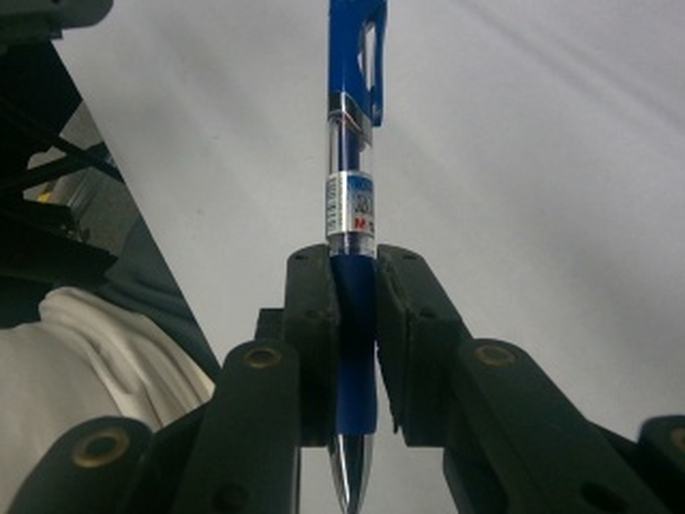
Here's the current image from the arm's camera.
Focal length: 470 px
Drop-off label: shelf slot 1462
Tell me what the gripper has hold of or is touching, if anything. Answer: It has a blue pen between its fingers.
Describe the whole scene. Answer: Two dark gripper fingers close in around a blue pen with a metallic tip and a label on its clear barrel. Behind them is a plain, light grey surface. Off its left edge there are dark shapes and some cream-coloured fabric.
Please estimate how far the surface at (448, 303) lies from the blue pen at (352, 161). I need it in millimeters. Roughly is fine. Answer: 37
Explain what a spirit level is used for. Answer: A spirit level is used to check whether a surface is perfectly horizontal or vertical.
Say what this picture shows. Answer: A blue pen with a clear section and a silver tip sits upright in the frame between two black gripper fingers, above a pale surface.
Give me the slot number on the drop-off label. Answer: Slot 1462
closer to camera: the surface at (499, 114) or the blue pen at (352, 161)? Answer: blue pen at (352, 161)
